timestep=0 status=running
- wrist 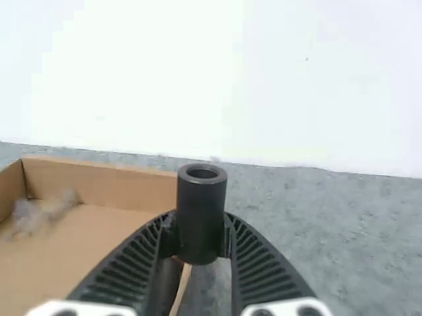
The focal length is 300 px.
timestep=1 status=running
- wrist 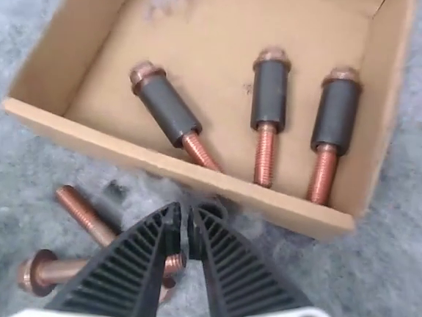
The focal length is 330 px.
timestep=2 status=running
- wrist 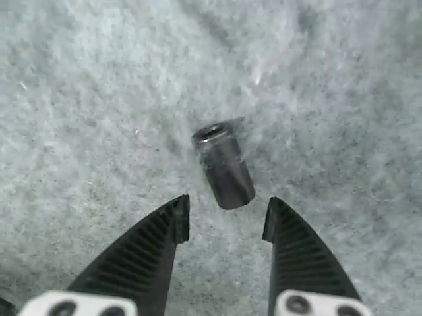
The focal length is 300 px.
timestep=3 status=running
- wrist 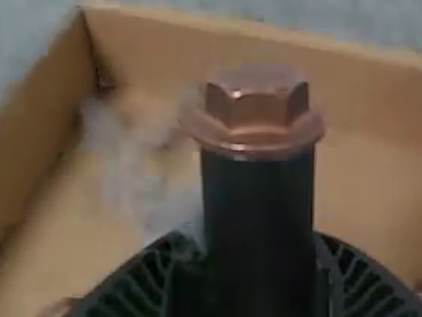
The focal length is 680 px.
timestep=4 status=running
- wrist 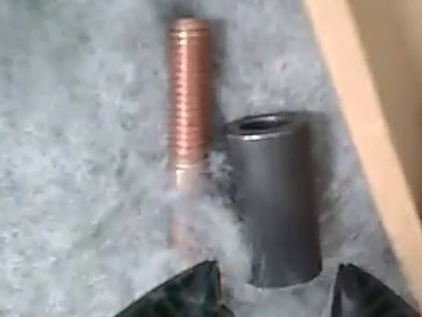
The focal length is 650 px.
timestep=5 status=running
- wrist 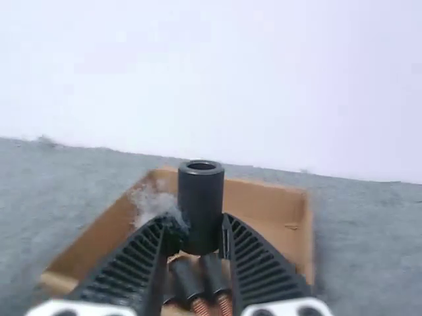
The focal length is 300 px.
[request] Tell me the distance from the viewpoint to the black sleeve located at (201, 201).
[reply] around 11.2 centimetres
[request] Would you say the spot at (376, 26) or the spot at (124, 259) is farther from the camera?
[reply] the spot at (376, 26)
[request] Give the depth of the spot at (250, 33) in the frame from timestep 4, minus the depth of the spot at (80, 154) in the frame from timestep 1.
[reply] -4.4 centimetres
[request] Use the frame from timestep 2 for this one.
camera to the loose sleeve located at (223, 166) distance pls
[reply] around 12.2 centimetres
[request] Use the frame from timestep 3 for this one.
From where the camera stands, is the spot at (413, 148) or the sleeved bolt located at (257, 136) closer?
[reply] the sleeved bolt located at (257, 136)
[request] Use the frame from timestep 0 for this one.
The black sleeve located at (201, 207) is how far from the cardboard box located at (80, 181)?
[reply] around 18.6 centimetres
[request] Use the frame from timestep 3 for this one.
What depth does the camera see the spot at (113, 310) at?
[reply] around 10.5 centimetres
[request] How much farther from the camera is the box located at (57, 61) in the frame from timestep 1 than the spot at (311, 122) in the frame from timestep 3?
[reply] 6.6 centimetres
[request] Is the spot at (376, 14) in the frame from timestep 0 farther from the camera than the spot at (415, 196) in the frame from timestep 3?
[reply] yes
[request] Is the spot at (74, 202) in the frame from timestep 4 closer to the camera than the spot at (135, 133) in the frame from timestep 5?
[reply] yes
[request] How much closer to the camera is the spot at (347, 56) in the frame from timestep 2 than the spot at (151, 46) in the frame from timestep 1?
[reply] 8.7 centimetres
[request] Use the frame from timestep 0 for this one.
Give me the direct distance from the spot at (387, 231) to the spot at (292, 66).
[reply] around 18.5 centimetres
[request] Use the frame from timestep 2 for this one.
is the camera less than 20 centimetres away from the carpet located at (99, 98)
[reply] yes
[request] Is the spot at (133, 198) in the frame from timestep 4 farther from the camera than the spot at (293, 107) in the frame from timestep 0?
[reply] no
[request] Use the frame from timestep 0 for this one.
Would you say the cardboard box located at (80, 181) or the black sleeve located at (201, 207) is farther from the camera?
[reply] the cardboard box
